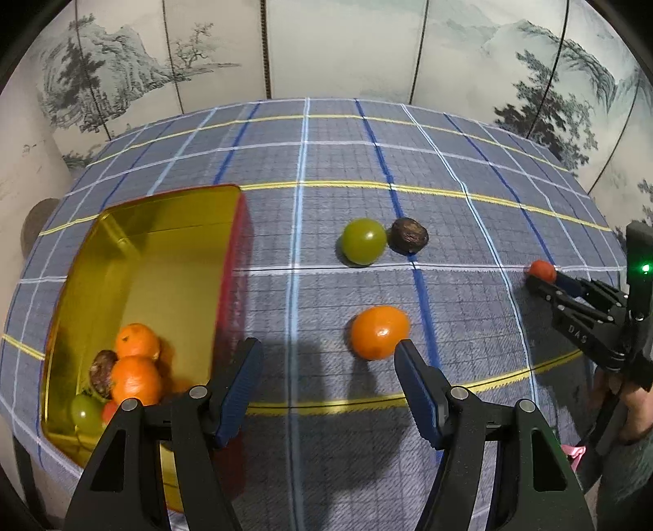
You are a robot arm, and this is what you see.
Input: What is the distance between the point at <449, 411> and the point at <517, 281>, measured point to point?
Options: 21.3 centimeters | 5.8 centimeters | 3.0 centimeters | 11.1 centimeters
Output: 21.3 centimeters
Input: How far is the point at <449, 411> from where the picture was taken?
Options: 3.5 centimeters | 6.7 centimeters | 13.1 centimeters
Output: 6.7 centimeters
Input: Estimate the distance between the camera and the point at <198, 333>.
Options: 17.0 centimeters | 27.6 centimeters | 10.5 centimeters
Output: 17.0 centimeters
Input: distance the point at <224, 222> and the point at <163, 94>
Options: 108.8 centimeters | 216.1 centimeters | 54.8 centimeters | 27.6 centimeters
Output: 108.8 centimeters
Input: How far is the point at <136, 217> from where the picture was taken?
Options: 19.9 centimeters | 13.2 centimeters
Output: 19.9 centimeters
Input: How far into the scene is the point at <224, 222>, counting from the camera?
Options: 22.7 centimeters | 5.0 centimeters | 10.7 centimeters
Output: 22.7 centimeters
Input: Which object has the greater depth, the point at <320, 269> or the point at <163, 94>?
Options: the point at <163, 94> | the point at <320, 269>
Output: the point at <163, 94>
Input: At what distance from the camera does the point at <517, 281> appear?
Options: 29.2 centimeters | 10.2 centimeters | 14.5 centimeters | 20.5 centimeters
Output: 20.5 centimeters
